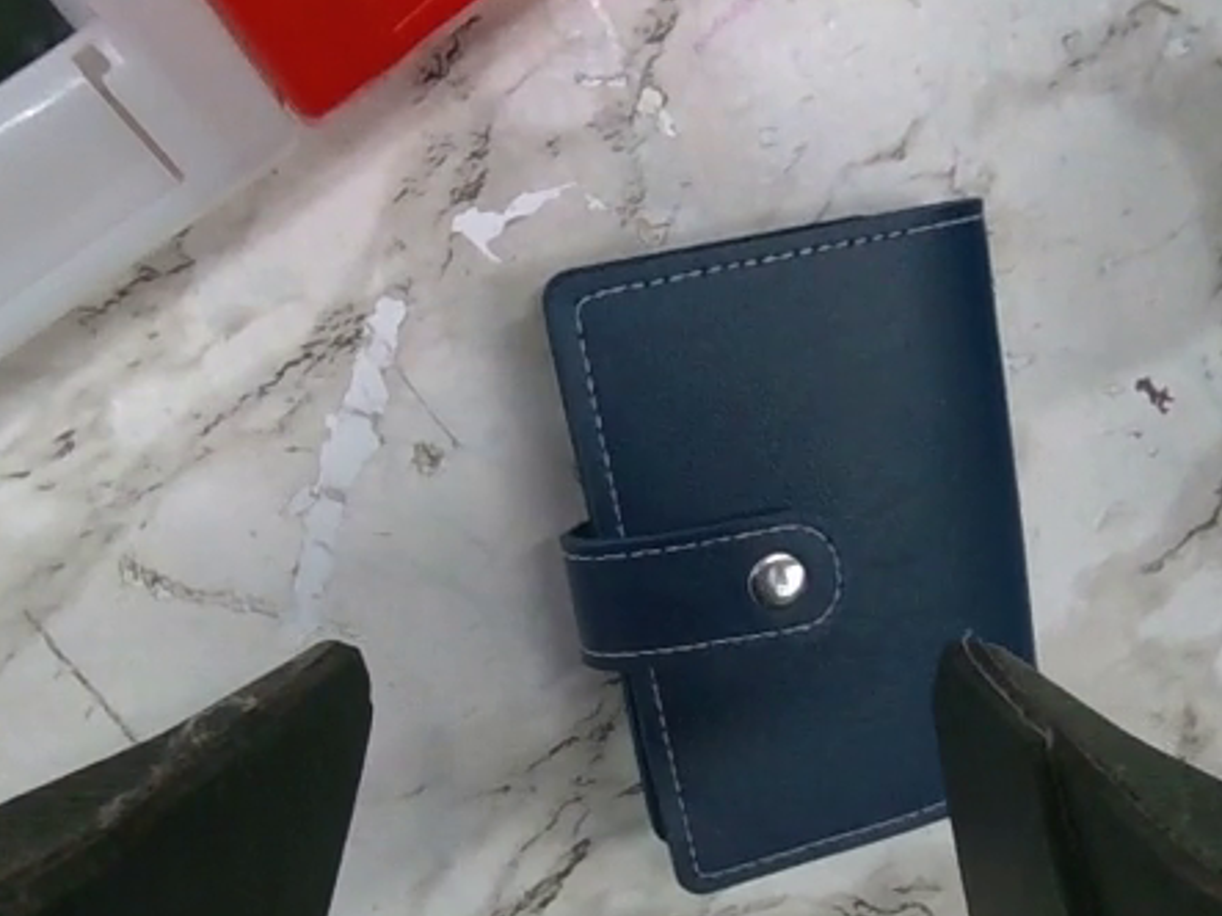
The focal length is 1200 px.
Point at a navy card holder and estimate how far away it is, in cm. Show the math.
Position in the image: (795, 553)
Endpoints: (749, 238), (846, 849)
Size in the image = √((846 - 749)² + (849 - 238)²) = 619 px
True size ≈ 10.4 cm
Distance = focal length · true size / size in the image = 1200 · 10.4 / 619 = 20.2 cm
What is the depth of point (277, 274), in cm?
18.6
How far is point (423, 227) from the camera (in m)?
0.19
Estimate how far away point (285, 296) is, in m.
0.19
